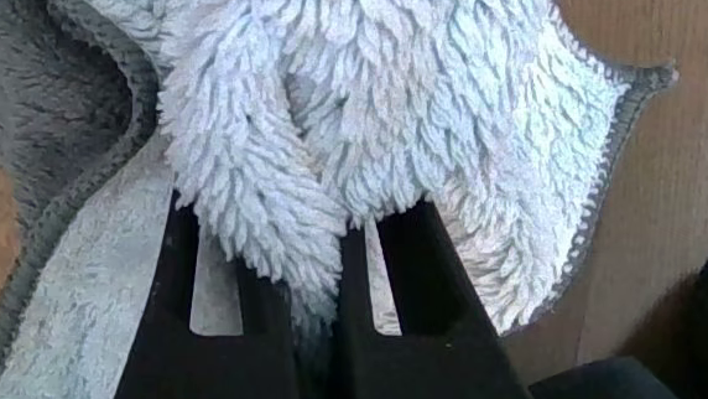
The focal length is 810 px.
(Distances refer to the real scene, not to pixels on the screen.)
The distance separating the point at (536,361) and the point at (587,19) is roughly 0.252 m.
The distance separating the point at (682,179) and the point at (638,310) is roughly 0.103 m.
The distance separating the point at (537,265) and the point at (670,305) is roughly 0.502 m.
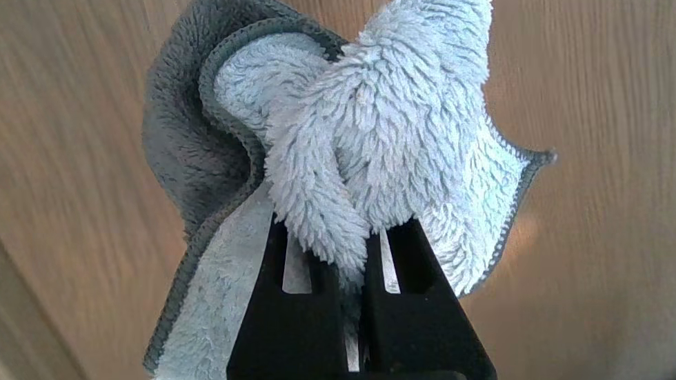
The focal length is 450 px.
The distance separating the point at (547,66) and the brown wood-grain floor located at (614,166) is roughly 0.101 m.
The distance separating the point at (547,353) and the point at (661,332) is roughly 0.102 m.
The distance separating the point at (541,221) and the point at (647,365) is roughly 0.221 m.
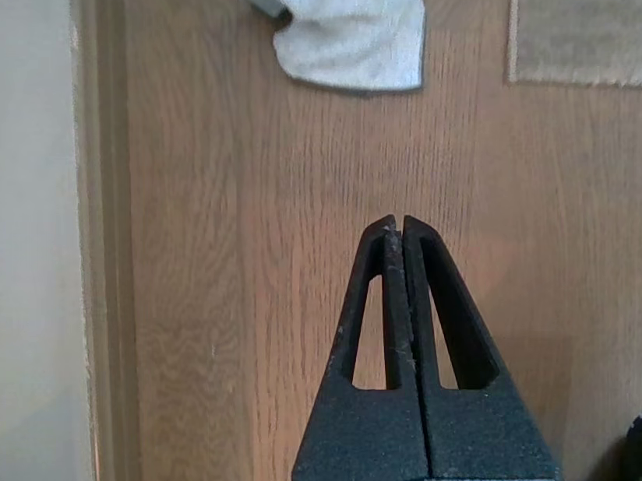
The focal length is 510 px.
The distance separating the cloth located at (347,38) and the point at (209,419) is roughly 0.449 m.
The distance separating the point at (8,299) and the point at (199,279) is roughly 0.201 m.
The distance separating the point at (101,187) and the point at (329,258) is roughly 0.241 m.
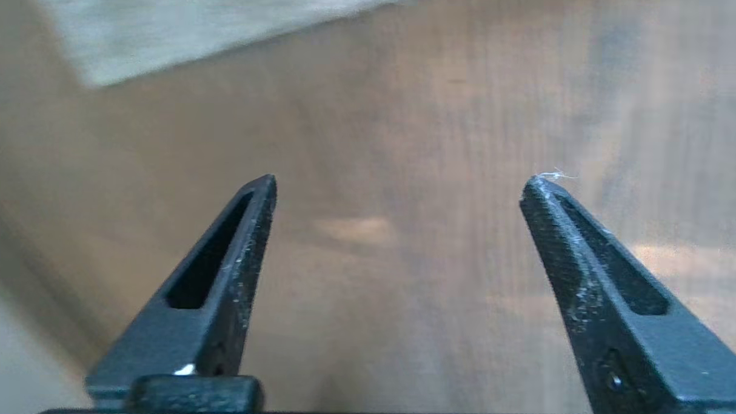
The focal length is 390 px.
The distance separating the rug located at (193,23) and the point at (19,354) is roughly 0.649 m.
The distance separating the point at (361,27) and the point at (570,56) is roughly 0.100 m.
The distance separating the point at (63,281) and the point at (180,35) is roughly 0.577 m.
